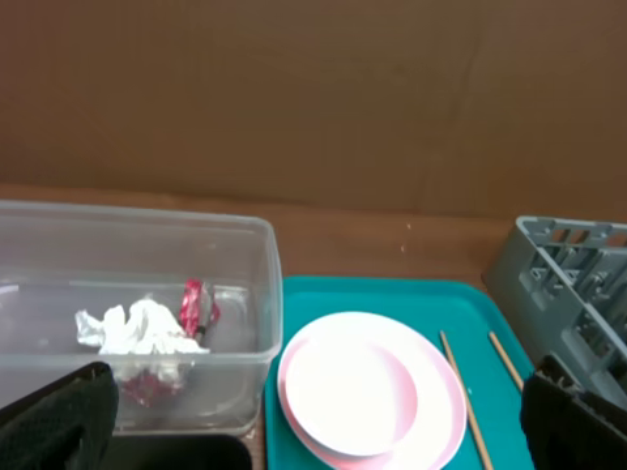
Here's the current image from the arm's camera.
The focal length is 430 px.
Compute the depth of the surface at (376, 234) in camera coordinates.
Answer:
66 centimetres
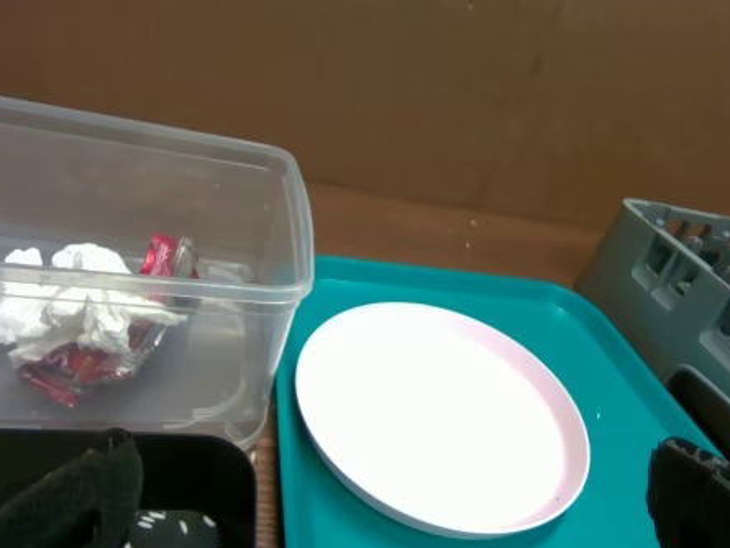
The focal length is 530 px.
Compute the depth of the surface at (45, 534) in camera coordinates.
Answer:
7 centimetres
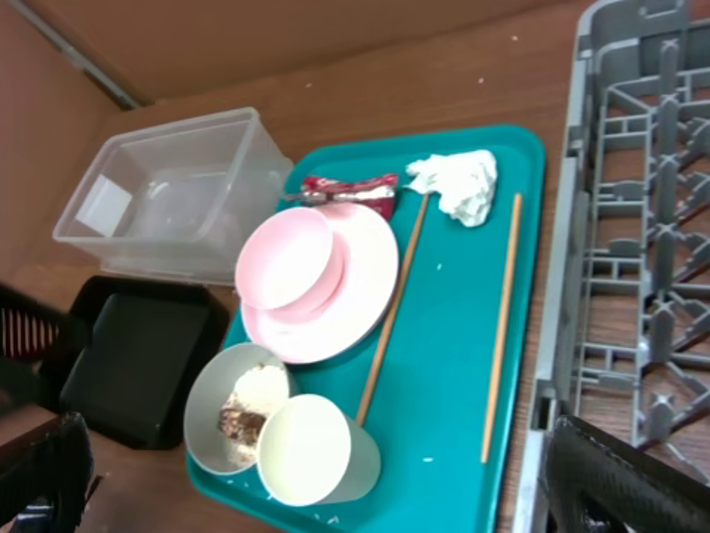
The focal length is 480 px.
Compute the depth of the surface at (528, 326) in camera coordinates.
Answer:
40 centimetres
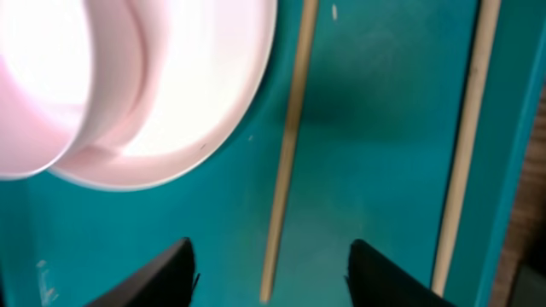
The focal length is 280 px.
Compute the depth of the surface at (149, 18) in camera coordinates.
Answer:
14 centimetres
